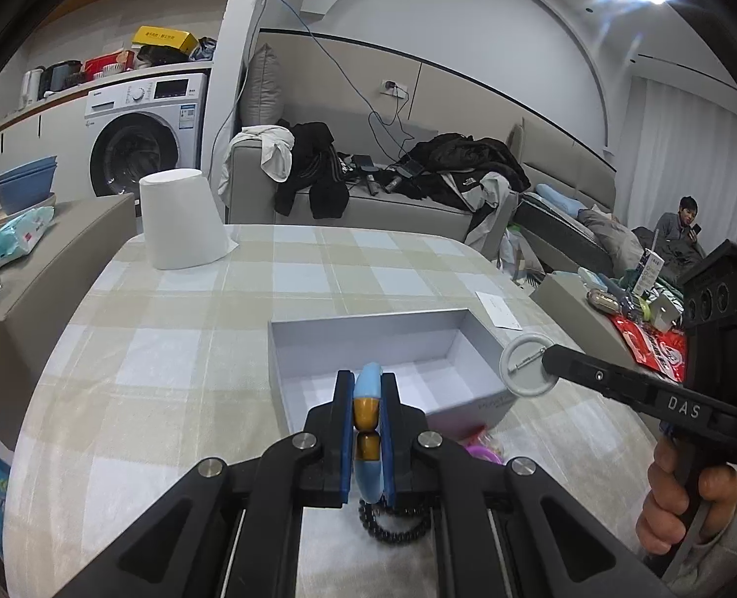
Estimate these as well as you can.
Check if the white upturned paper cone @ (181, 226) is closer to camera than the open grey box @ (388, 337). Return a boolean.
false
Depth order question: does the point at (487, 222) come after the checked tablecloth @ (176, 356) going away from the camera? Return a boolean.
true
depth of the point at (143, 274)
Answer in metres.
0.319m
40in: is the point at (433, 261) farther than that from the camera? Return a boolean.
false
